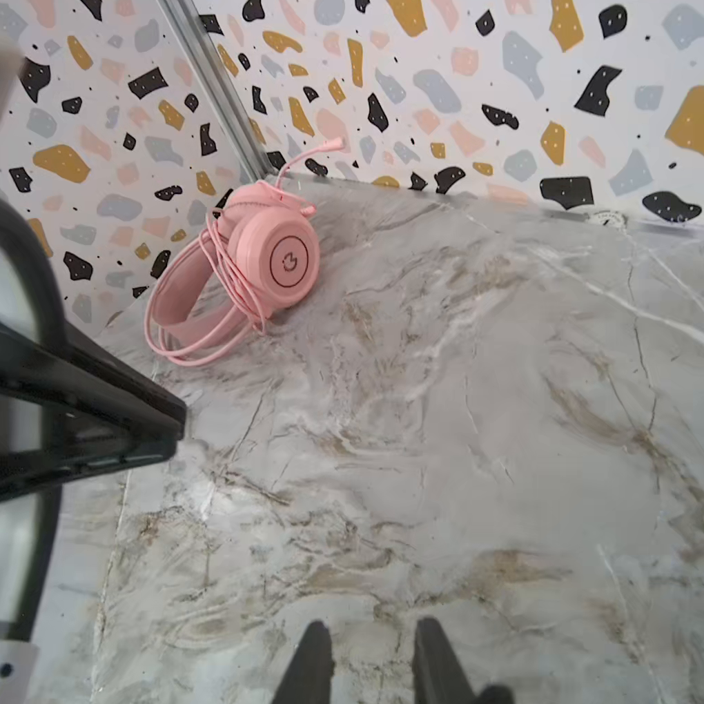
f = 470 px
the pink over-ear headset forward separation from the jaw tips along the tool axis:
40.8 centimetres
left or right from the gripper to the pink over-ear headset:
Left
